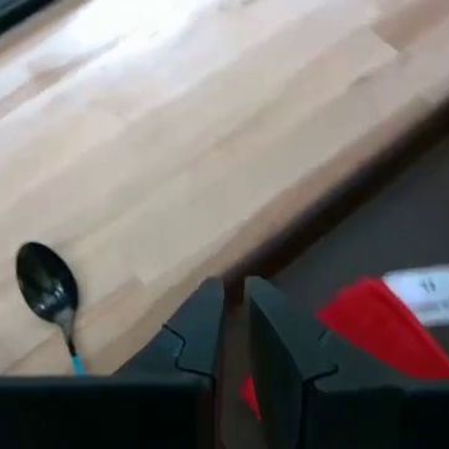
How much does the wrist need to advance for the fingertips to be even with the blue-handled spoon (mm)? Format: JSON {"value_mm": 173}
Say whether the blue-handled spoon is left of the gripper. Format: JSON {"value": true}
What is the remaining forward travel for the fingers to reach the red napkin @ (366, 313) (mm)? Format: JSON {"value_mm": 136}
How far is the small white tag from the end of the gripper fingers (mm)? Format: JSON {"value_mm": 228}
